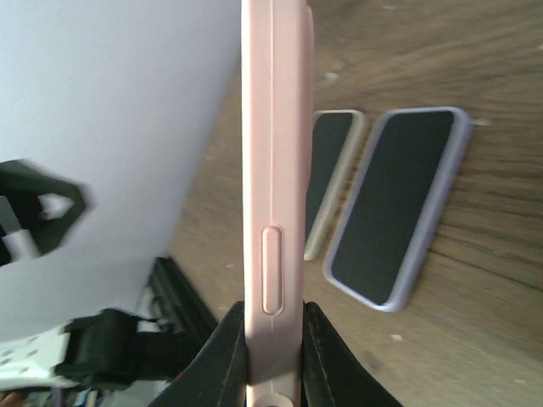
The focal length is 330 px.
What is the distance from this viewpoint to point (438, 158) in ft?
0.74

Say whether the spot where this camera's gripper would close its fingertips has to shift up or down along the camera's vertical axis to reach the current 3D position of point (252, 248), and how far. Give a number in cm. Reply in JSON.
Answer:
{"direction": "up", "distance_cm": 2.5}

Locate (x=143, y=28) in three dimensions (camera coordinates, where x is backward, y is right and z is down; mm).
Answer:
(-643, -247, -343)

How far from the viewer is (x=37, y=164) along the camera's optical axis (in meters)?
0.60

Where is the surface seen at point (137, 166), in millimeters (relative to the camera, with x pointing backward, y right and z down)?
(-685, -276, -77)

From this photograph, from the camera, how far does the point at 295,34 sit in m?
0.06

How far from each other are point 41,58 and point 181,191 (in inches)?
13.69

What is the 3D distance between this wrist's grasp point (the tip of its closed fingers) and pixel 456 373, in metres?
0.16

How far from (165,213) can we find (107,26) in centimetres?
38.0

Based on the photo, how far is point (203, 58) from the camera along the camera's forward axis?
0.71 m

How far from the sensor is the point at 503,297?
181 millimetres

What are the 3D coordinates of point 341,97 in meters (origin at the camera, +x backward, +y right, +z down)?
(-0.353, 0.077, -0.113)

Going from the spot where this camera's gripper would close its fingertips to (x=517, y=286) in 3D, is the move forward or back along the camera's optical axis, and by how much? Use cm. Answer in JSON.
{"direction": "forward", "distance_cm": 8.2}

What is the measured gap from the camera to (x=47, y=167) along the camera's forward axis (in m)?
0.61

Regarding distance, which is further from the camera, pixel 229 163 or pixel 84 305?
pixel 84 305

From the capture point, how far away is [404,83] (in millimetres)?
285

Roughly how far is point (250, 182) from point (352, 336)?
229 millimetres

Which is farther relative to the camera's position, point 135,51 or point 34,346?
point 135,51

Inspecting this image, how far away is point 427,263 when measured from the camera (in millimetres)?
223

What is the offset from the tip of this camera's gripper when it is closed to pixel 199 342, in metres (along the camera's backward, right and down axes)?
(-0.352, -0.097, 0.155)

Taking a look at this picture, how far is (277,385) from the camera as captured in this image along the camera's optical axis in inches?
2.88

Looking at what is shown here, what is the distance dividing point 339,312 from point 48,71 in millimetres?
640

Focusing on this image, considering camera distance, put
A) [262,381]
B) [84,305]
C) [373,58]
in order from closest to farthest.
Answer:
[262,381] < [373,58] < [84,305]

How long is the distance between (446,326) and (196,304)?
376 mm

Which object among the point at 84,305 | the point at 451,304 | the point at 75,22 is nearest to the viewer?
the point at 451,304

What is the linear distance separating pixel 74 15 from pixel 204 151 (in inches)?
12.94

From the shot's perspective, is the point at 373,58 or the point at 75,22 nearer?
the point at 373,58
